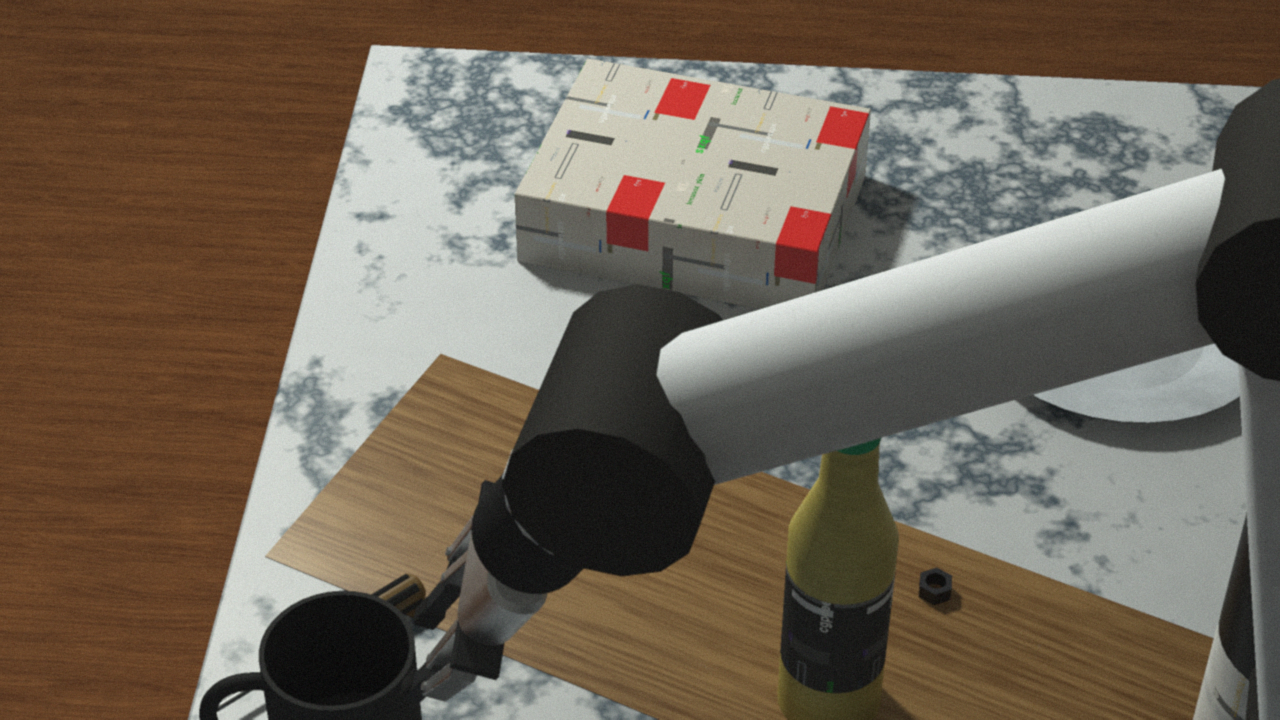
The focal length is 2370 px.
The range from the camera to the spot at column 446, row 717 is one hundred thirty-seven centimetres.
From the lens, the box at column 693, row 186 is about one hundred sixty-three centimetres away.
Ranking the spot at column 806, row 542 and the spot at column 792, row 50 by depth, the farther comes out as the spot at column 792, row 50.
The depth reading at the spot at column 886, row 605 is one hundred thirty centimetres.
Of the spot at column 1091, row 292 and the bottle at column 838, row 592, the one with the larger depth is the bottle at column 838, row 592.
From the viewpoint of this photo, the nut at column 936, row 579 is one hundred forty-four centimetres away.
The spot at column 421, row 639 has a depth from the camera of one hundred forty-one centimetres.
